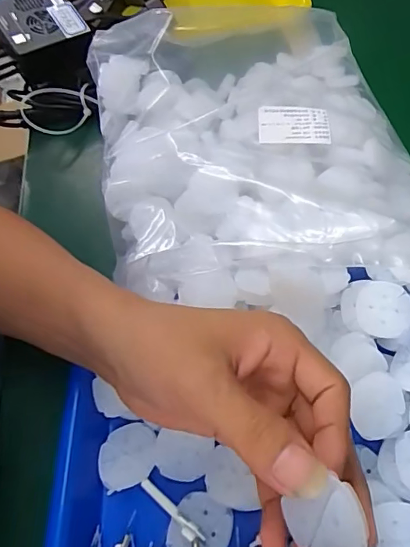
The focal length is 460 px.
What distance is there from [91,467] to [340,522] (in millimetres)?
198

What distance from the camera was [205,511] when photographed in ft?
0.97

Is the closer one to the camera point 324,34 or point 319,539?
point 319,539

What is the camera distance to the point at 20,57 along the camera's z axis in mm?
481

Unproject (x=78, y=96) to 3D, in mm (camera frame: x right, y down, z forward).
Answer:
(-127, -187, 488)

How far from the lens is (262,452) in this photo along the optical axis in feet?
0.63

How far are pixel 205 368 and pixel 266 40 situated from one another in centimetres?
39.6

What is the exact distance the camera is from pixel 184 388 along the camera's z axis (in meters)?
0.21

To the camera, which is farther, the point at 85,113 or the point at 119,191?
the point at 85,113

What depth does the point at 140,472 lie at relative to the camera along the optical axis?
0.31 m

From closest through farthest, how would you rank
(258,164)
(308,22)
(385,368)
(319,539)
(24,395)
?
(319,539), (385,368), (258,164), (24,395), (308,22)

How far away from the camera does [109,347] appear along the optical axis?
240 millimetres

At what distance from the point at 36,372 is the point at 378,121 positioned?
1.162 feet

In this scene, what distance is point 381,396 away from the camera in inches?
10.67

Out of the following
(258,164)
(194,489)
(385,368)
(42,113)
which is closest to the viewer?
(385,368)

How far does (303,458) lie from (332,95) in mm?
345

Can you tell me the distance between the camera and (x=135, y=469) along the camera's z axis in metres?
0.32

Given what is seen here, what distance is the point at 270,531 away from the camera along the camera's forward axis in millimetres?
220

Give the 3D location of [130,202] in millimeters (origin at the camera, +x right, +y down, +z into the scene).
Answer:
(-55, -59, 376)

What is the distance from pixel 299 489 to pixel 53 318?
0.17m

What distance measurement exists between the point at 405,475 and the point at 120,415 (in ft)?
0.60

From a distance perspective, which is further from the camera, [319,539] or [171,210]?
[171,210]

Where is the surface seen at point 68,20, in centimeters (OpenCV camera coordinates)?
(-13.8, -26.6, 48.0)
